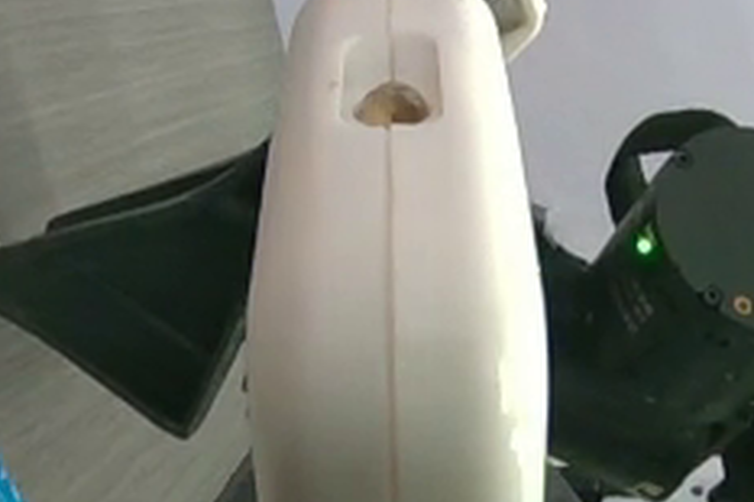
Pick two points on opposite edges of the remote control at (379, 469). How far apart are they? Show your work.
Actual size ≈ 1.6 cm
Edge pixels: (254, 469), (545, 469)
Size in the image = 545 − 254 = 291 px
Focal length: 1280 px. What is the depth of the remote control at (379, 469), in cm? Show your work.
Depth = focal length × actual size ÷ size in the image = 1280 × 1.6 ÷ 291 = 7.0 cm
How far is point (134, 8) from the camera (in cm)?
55.3
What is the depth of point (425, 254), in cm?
7.2
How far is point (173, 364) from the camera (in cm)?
34.2
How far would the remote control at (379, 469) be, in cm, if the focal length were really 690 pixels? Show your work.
Depth = focal length × actual size ÷ size in the image = 690 × 1.6 ÷ 291 = 3.8 cm
